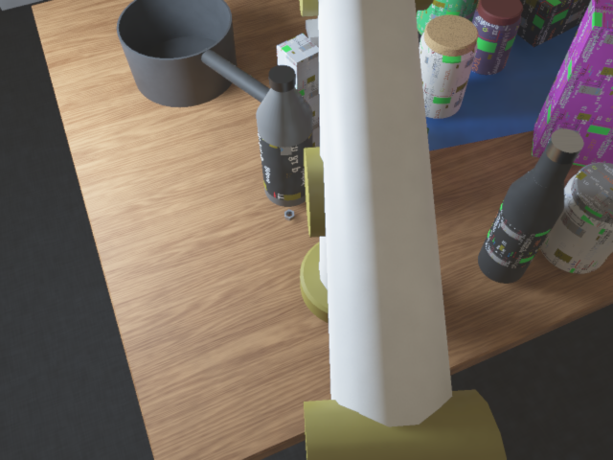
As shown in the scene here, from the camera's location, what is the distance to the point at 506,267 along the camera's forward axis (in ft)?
2.30

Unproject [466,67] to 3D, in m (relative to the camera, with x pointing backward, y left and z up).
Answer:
(-0.804, -0.220, 0.223)

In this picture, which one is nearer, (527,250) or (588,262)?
(527,250)

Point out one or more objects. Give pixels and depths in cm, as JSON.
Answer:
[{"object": "jar", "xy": [495, 34], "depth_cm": 86.2}]

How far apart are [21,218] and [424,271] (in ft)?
5.67

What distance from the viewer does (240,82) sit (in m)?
0.78

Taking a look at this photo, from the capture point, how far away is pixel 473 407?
29.6 cm

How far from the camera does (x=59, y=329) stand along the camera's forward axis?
1.57m

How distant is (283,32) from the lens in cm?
99.7

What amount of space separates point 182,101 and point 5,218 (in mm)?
1152

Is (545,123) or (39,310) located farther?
(39,310)

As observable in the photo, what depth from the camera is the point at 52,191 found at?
71.99 inches

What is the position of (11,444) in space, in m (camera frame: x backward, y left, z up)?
(-1.412, 0.710, -0.516)

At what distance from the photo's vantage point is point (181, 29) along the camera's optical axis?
974 millimetres

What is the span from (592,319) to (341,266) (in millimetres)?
1471

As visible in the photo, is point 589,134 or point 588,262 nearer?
point 588,262

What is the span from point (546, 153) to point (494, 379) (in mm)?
1056

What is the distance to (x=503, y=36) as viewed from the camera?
0.86m
